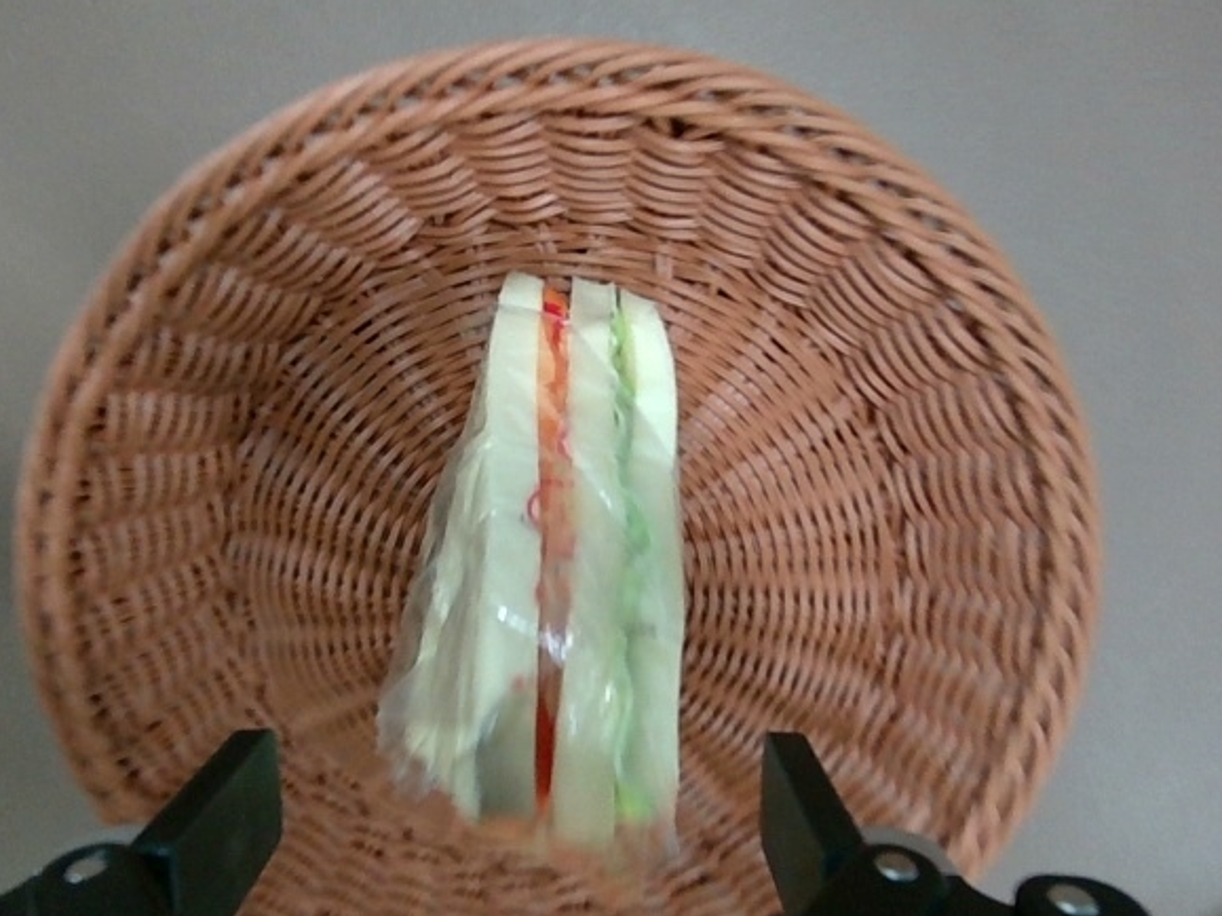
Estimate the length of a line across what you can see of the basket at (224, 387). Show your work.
True size ≈ 28.6 cm
Edges: (20, 508), (1098, 508)
Size in pixels = 1098 - 20 = 1078 px
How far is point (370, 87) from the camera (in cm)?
19.1
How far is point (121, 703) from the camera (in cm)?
23.7
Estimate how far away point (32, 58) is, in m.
0.243
